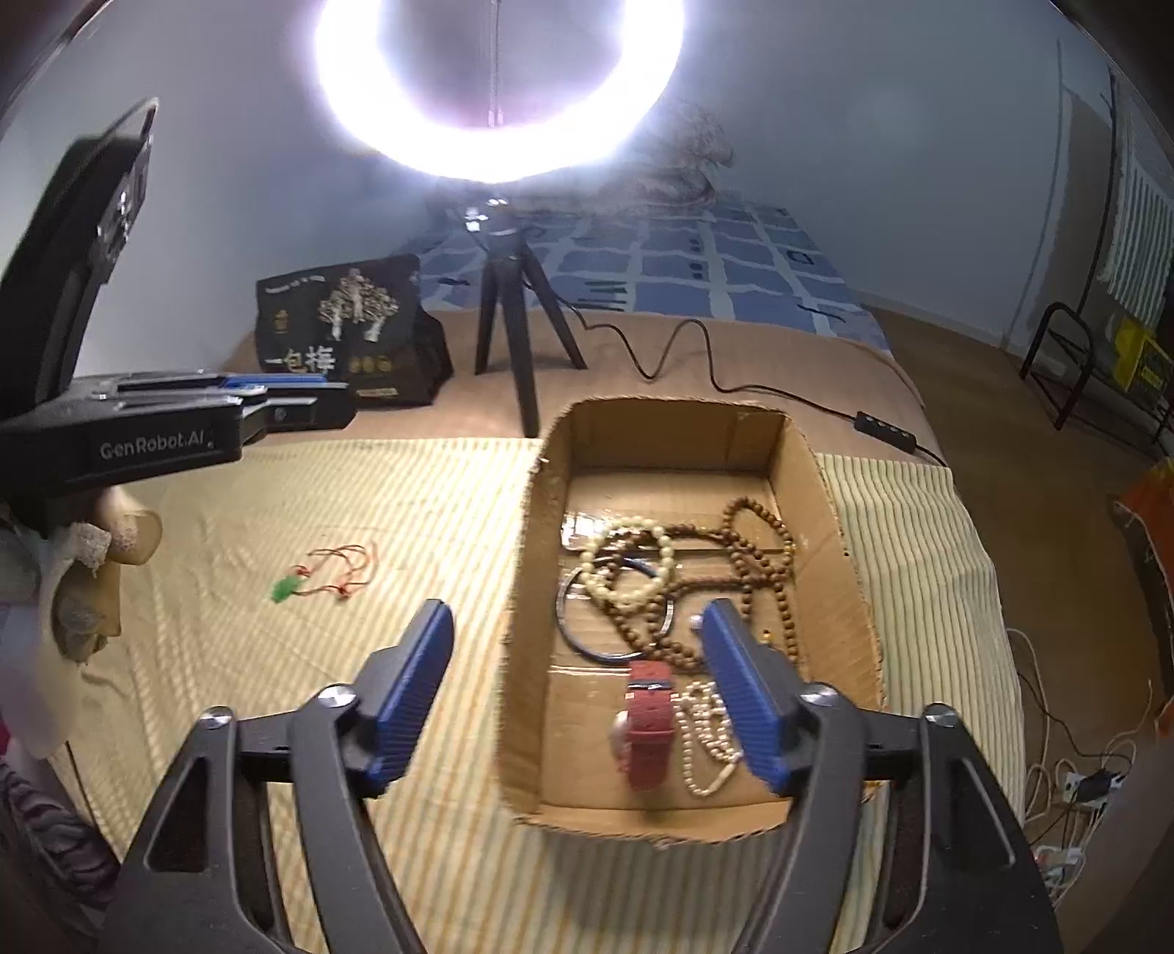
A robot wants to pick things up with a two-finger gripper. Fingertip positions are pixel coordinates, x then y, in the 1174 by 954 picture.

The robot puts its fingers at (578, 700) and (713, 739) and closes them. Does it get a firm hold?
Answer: Yes

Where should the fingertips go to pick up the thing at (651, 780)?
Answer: [[601, 728], [688, 728]]

